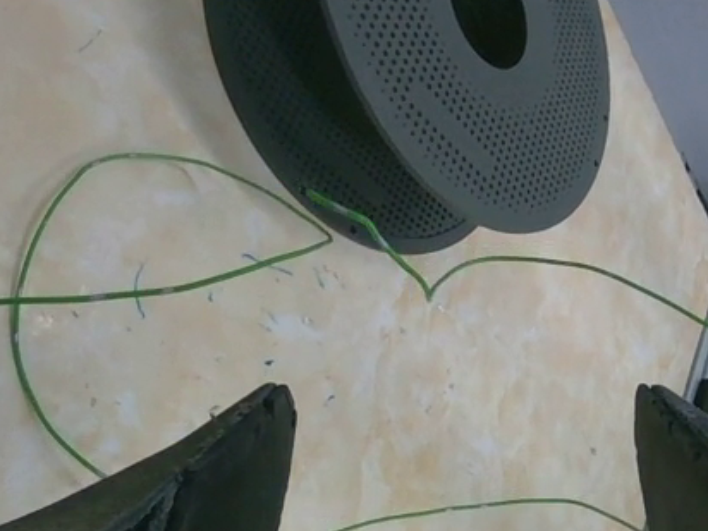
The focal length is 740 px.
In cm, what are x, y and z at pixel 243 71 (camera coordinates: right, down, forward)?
(-4.3, -7.7, 30.9)

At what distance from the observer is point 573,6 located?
1.203 feet

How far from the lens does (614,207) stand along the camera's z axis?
1.663 ft

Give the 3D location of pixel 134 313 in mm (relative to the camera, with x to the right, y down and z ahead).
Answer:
(-74, 17, 267)

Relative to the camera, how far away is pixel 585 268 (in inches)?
18.48

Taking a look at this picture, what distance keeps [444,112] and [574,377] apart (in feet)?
0.752

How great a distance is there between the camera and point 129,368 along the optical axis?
263 mm

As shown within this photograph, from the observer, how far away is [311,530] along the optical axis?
0.989 feet

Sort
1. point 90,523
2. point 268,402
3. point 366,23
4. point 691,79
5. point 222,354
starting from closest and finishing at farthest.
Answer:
1. point 90,523
2. point 268,402
3. point 366,23
4. point 222,354
5. point 691,79

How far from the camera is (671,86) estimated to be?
0.645 meters

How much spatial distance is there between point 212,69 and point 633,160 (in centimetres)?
35.1

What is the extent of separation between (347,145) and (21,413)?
0.174m

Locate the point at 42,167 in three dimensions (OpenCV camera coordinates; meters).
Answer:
(-0.098, -0.031, 0.254)

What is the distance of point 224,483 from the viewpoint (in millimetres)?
108

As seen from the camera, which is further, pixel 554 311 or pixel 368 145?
pixel 554 311

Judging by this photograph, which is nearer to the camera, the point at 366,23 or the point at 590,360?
the point at 366,23

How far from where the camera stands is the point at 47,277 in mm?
250

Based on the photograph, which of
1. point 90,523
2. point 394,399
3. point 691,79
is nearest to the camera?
point 90,523

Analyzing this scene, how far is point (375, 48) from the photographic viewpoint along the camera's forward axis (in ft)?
0.872

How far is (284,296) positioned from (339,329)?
32mm

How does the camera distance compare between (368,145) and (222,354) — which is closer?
(222,354)
